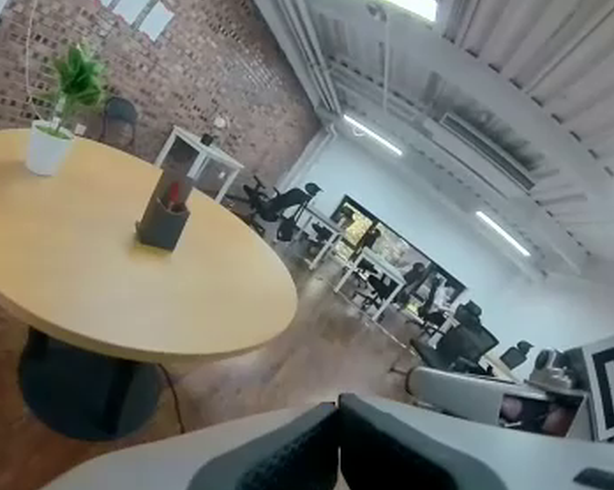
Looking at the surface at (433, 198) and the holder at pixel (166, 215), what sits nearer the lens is the holder at pixel (166, 215).
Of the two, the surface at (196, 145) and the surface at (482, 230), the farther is the surface at (482, 230).
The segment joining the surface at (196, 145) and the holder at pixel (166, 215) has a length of 2.39 meters.
